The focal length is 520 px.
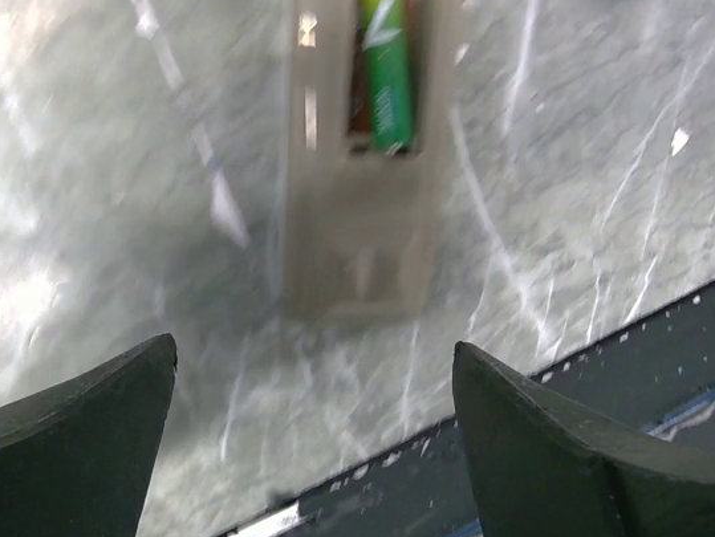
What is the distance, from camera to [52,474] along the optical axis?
0.082 meters

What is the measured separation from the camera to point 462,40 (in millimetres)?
168

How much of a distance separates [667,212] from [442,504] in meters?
0.158

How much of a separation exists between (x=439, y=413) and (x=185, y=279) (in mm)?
117

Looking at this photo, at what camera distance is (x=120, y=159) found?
5.68 inches

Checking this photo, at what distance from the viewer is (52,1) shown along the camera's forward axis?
0.128 m

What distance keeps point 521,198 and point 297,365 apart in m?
0.102

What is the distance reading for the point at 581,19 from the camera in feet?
0.593

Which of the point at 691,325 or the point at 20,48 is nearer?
the point at 20,48

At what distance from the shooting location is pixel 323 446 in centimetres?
19.9

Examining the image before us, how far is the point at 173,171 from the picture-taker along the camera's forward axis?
150 mm

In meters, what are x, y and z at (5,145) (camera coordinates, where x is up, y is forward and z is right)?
(0.033, 0.133, -0.093)

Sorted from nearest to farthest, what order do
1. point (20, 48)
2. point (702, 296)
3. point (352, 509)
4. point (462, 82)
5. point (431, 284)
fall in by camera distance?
point (20, 48), point (462, 82), point (431, 284), point (352, 509), point (702, 296)

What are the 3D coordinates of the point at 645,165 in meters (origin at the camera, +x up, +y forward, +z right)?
(0.041, 0.210, 0.113)

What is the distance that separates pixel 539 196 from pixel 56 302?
0.552 ft

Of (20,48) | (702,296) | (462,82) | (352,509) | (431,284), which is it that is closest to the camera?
(20,48)

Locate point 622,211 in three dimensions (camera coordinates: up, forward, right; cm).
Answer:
(2.3, 21.4, 10.7)

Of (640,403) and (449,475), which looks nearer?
(449,475)

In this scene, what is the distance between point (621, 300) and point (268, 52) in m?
0.178

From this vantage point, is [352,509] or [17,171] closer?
[17,171]

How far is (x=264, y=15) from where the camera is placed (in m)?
0.146

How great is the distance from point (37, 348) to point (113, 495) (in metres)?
0.069

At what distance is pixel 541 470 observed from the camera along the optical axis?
89mm
